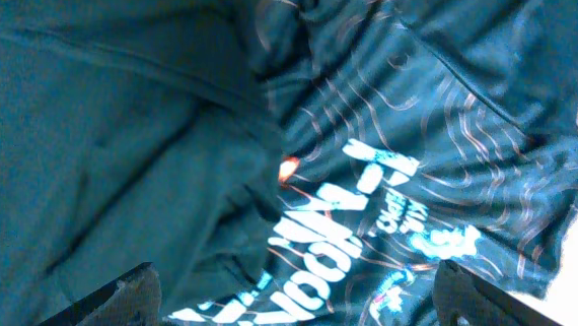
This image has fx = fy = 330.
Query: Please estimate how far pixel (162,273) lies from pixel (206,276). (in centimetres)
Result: 3.0 centimeters
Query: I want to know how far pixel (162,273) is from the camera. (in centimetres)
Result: 22.9 centimeters
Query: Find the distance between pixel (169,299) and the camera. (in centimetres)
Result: 22.2 centimeters
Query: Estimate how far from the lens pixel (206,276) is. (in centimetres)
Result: 23.2 centimeters
